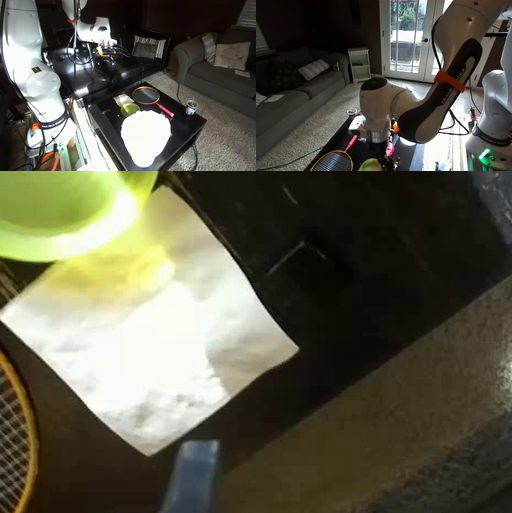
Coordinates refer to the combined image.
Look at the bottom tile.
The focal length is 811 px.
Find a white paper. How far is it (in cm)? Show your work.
Location: (151, 346)
Edge pixels: (68, 386), (236, 264)
Apparent span = √((236 - 68)² + (386 - 264)²) = 208 px
Physical span ≈ 16.4 cm
Distance from the camera = focal length · physical span / apparent span = 811 · 16.4 / 208 = 63.9 cm
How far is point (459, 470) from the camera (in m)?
1.142
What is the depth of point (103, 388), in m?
0.638
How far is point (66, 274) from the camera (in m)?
0.605
